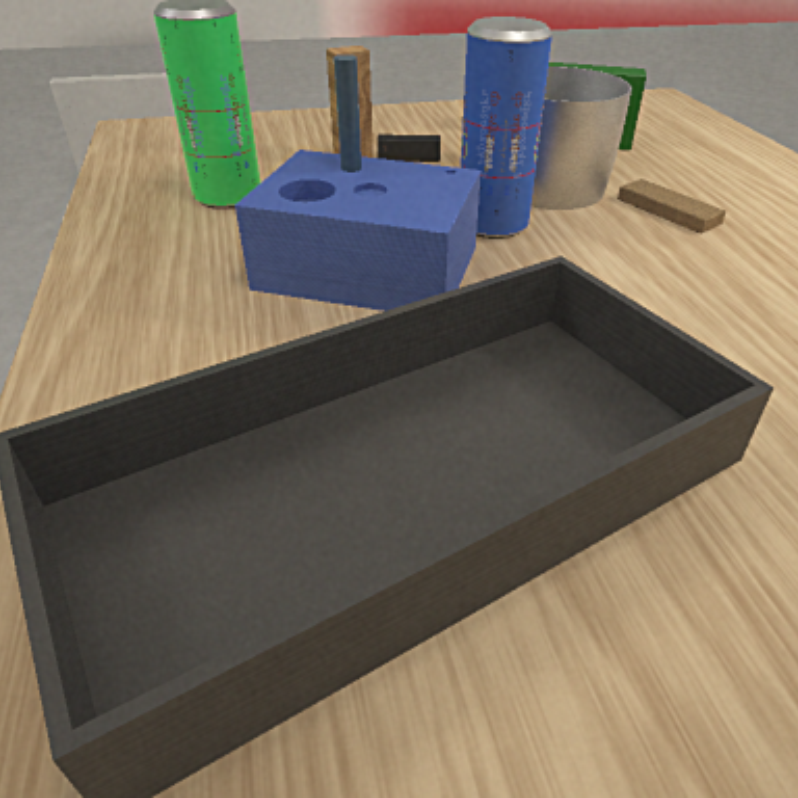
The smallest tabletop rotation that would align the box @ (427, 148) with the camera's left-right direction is 1 deg.
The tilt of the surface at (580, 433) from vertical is 90 deg.
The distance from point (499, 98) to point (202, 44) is 19.8 cm.
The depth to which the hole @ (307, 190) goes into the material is 1.3 cm.
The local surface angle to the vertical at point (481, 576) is 0 deg.
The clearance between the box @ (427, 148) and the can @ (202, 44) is 11.5 cm.
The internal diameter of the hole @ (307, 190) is 3.4 cm.
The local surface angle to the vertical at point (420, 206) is 90 deg.
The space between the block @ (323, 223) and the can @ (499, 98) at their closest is 1.5 cm.
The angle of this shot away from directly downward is 50 deg.
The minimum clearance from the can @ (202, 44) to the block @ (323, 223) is 5.8 cm.
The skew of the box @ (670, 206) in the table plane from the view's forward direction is 37 deg.
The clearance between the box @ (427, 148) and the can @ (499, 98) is 10.6 cm.
